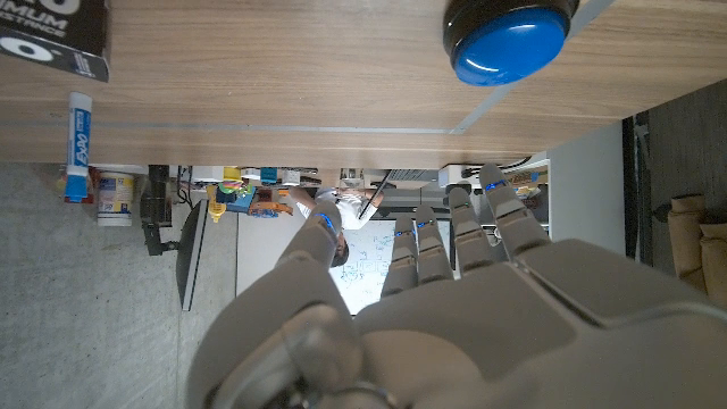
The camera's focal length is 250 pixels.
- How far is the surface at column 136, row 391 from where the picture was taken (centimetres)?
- About 128.0 centimetres.
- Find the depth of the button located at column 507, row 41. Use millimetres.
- About 170 millimetres.
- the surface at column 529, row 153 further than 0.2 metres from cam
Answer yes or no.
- Yes.
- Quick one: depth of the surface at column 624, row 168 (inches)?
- About 62.1 inches.
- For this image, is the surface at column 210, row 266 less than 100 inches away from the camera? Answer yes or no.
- Yes.
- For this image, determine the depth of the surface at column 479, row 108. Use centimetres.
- About 33.9 centimetres.
